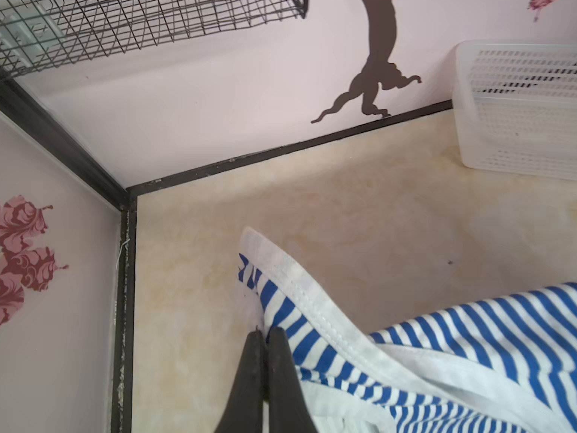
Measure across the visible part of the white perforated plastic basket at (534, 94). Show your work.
Actual size ≈ 25.0 cm
Edge pixels: (535, 44), (535, 174)
Apparent size = 174 - 44 = 130 px
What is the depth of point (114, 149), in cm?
50.0
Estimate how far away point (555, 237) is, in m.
0.41
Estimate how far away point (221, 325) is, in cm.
41.0
